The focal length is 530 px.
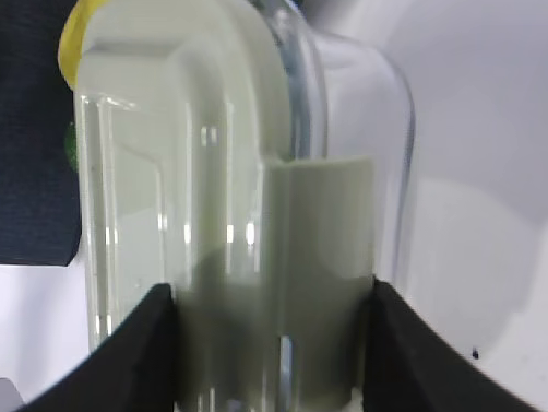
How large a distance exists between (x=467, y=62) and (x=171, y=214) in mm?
108

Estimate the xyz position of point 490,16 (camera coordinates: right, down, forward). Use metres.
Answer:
(0.064, -0.056, 0.160)

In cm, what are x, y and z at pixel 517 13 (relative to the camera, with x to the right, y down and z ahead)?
(7.0, -5.5, 15.4)

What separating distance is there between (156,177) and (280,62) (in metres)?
0.036

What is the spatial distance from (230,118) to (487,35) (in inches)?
4.07

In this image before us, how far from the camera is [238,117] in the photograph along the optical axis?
9.3 centimetres

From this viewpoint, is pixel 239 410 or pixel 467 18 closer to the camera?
pixel 239 410

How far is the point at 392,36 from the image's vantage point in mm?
184

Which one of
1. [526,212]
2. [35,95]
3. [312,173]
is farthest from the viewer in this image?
[35,95]

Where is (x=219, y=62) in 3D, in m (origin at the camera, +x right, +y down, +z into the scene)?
(-0.010, -0.025, 0.095)

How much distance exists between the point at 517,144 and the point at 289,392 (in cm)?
9.9

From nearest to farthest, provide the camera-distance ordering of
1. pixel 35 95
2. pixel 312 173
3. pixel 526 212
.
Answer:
pixel 312 173 → pixel 526 212 → pixel 35 95

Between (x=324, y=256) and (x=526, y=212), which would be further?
(x=526, y=212)

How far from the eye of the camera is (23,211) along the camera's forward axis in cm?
31.4

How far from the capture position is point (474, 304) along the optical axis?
161 mm

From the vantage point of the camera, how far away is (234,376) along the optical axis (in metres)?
0.100

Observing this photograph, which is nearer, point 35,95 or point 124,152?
point 124,152

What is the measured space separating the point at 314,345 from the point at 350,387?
16mm

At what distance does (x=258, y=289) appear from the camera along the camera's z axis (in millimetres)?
94

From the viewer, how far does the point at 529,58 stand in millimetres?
151

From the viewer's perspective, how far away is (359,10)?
0.195 m

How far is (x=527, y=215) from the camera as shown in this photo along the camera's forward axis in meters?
0.149

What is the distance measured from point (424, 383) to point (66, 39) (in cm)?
26.3
